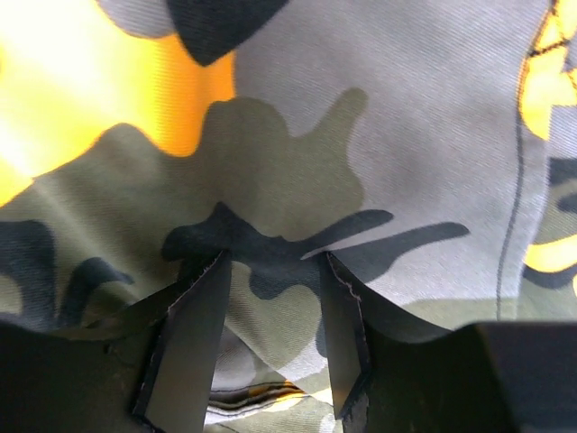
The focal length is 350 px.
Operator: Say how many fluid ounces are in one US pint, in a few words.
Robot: 16 US fluid ounces
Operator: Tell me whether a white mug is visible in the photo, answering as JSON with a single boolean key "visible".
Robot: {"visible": false}
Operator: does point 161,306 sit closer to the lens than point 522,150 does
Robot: yep
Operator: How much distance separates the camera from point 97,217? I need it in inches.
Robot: 4.9 inches
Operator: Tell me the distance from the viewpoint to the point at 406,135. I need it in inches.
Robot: 4.6 inches
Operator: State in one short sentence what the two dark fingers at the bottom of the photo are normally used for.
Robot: They are used for gripping and picking up objects.
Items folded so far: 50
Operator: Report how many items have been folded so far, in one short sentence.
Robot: So far, 50 items have been folded.
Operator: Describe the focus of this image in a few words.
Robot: Slightly soft and blurry
